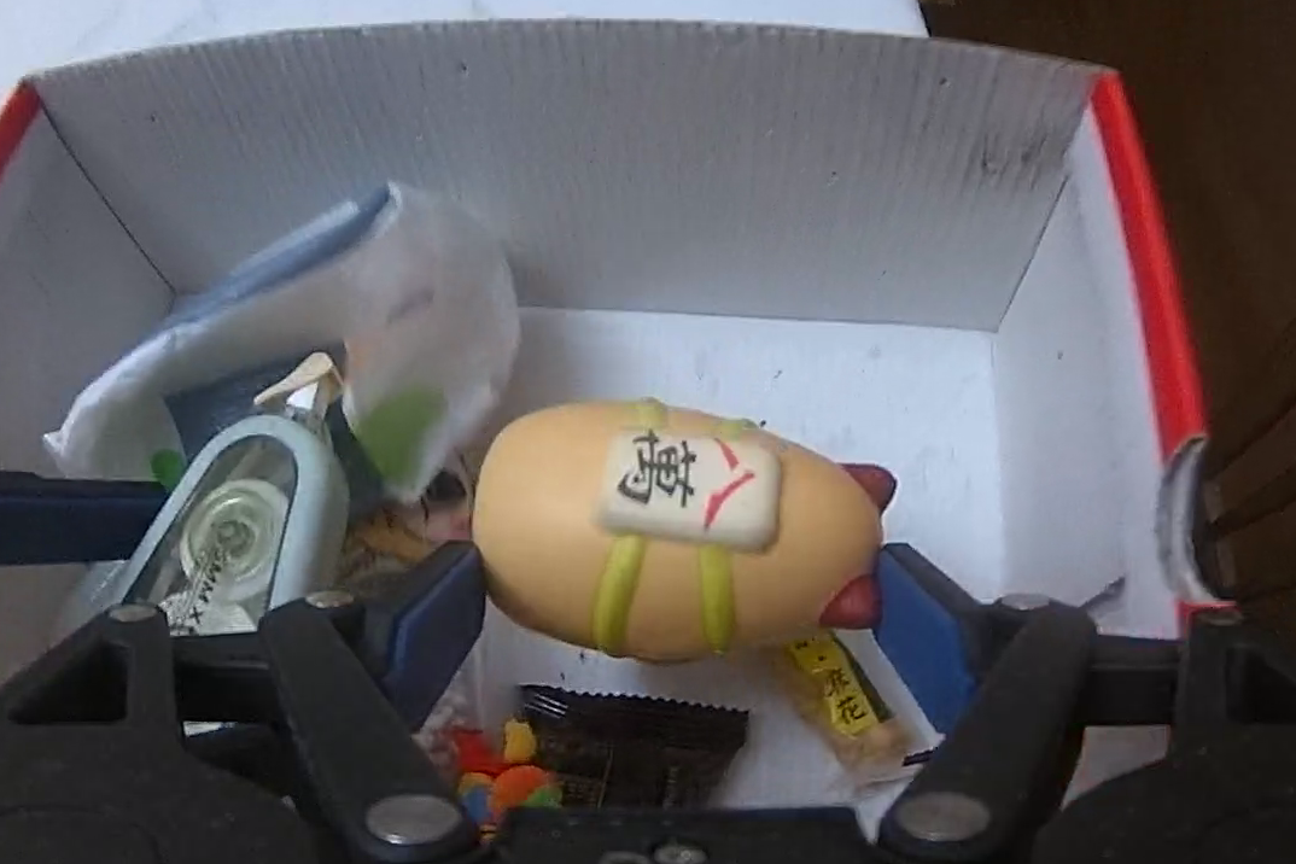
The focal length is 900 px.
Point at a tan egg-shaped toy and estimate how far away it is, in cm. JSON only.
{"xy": [665, 529], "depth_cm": 13.0}
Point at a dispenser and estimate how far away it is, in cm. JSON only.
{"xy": [243, 529], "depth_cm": 16.2}
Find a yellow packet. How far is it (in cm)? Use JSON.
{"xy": [839, 698], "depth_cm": 19.6}
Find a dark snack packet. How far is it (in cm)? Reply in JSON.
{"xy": [629, 746], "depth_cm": 18.8}
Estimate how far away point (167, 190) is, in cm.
23.1
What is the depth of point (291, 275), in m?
0.178
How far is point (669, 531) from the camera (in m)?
0.130
